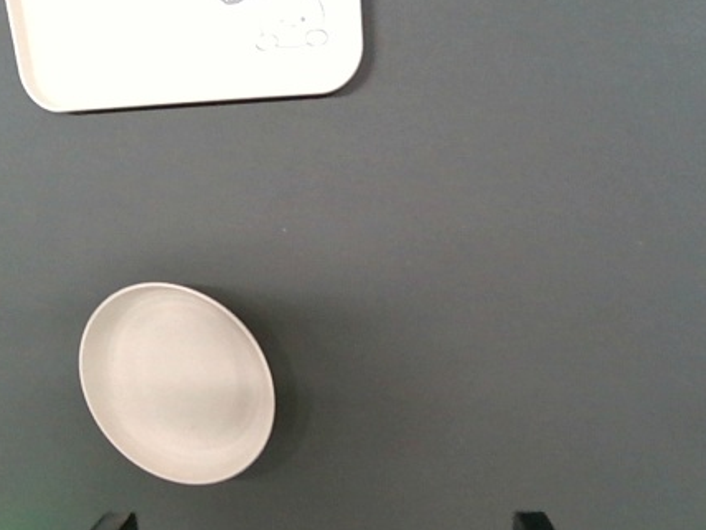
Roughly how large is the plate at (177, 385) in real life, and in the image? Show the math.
Physical size ≈ 19.8 cm
Opposite edges: (100, 305), (254, 459)
Size in pixels = √((254 − 100)² + (459 − 305)²) = 218 px
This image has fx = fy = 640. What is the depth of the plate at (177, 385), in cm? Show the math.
Depth = focal length × physical size / size in pixels = 640 × 19.8 / 218 = 58.1 cm
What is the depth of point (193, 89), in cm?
52.1
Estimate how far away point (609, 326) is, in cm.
49.7
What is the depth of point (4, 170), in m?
0.590
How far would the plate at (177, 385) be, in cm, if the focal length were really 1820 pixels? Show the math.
Depth = focal length × physical size / size in pixels = 1820 × 19.8 / 218 = 165.3 cm
